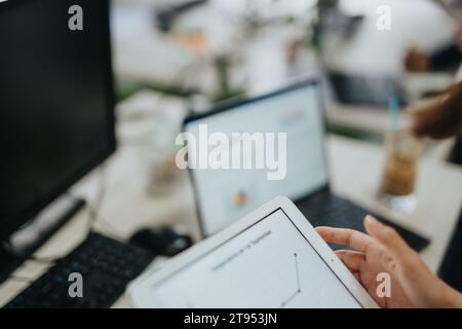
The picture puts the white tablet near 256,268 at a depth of 64 centimeters.
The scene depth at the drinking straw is 107 centimeters.
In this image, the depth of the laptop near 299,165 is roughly 95 centimeters.
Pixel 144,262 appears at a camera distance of 85 centimeters.
